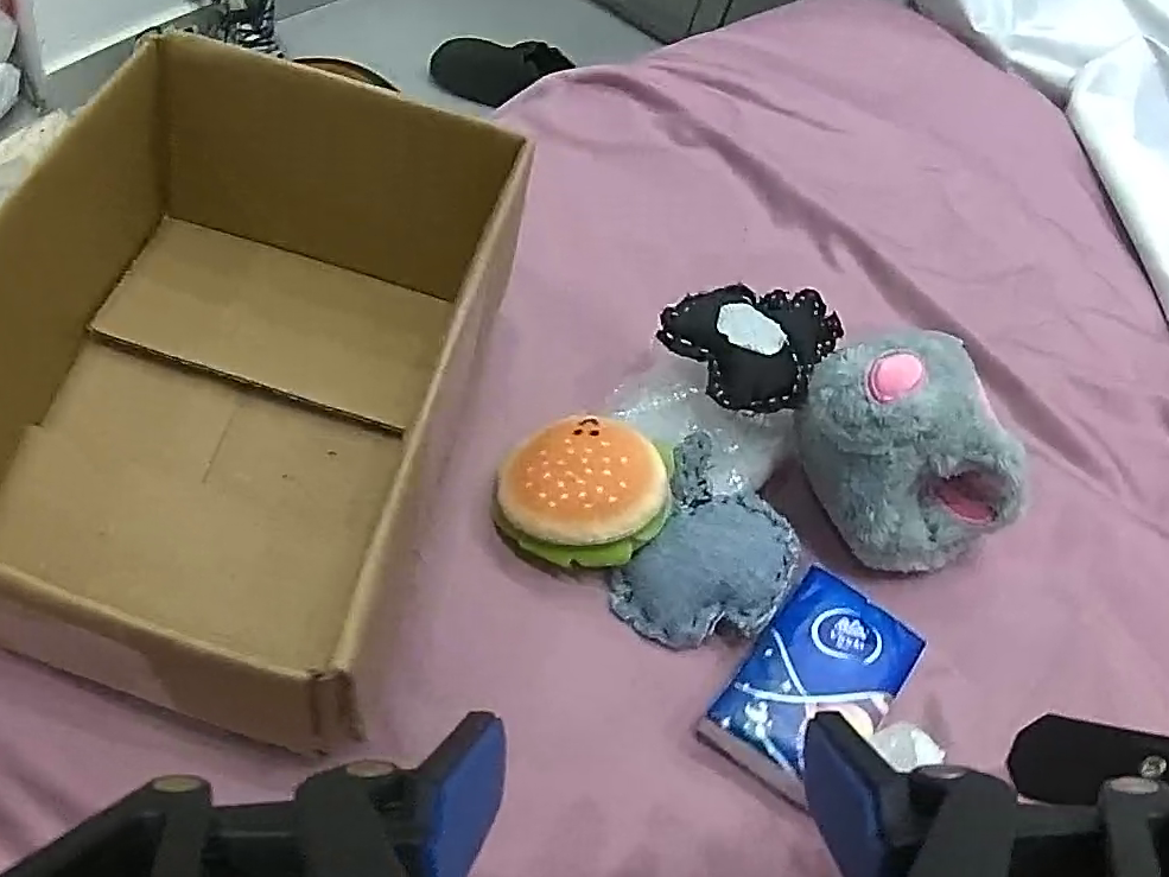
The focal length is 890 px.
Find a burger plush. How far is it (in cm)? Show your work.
Pixel: (585, 495)
Edges: (495, 492), (672, 492)
Apparent size = 672 - 495 = 177 px
True size: about 5.9 cm
Distance = focal length * true size / apparent size = 890 * 5.9 / 177 = 29.7 cm
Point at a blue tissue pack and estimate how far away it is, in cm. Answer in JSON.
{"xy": [817, 673], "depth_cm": 27.9}
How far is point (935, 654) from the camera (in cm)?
31.3
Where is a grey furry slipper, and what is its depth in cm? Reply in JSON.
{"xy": [917, 453], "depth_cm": 28.2}
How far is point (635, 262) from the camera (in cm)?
37.5
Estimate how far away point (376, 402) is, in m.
0.301
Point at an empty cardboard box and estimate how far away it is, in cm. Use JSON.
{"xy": [194, 442], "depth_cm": 27.6}
